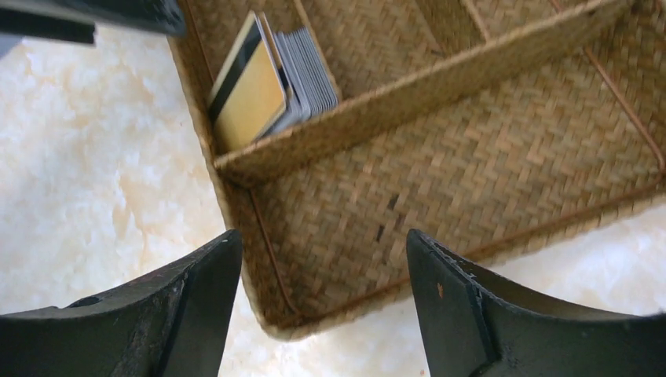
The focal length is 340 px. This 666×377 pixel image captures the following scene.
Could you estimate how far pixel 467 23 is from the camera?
0.187 metres

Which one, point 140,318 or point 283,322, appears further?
point 283,322

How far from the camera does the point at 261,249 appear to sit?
8.55 inches

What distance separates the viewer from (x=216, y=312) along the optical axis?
11.4 centimetres

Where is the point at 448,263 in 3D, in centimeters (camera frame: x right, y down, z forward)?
(3.5, 2.2, 10.5)

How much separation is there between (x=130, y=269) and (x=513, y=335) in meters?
0.263

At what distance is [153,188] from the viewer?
0.259m

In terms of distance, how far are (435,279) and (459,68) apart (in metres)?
0.116

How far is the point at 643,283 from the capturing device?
0.637ft

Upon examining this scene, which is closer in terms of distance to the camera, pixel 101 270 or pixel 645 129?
pixel 645 129

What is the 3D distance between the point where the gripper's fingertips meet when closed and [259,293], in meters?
0.059

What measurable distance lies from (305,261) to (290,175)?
6.0 centimetres

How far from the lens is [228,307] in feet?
0.417

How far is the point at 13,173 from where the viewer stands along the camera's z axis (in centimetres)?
28.4

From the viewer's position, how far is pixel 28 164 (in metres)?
0.283

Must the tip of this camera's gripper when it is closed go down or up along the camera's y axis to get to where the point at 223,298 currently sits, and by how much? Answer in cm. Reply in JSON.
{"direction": "down", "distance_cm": 1.8}

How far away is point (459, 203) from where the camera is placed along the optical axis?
21.6 cm

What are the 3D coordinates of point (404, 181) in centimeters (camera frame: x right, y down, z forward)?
(4.7, -0.6, 22.5)

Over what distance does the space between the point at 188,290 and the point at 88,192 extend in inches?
9.36

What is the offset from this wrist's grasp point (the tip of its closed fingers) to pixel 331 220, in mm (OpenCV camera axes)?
(2, -1, 79)

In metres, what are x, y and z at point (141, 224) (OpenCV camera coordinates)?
(-0.145, 0.025, 0.255)

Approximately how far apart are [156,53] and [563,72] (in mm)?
306

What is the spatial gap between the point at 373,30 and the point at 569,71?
13.4cm

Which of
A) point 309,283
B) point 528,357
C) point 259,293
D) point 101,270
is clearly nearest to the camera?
point 528,357

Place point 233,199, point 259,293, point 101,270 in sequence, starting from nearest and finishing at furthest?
point 259,293 < point 233,199 < point 101,270

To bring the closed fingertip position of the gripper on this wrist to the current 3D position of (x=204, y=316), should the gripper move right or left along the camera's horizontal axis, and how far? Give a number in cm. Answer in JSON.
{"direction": "left", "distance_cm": 3.5}

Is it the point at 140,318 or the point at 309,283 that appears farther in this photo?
the point at 309,283
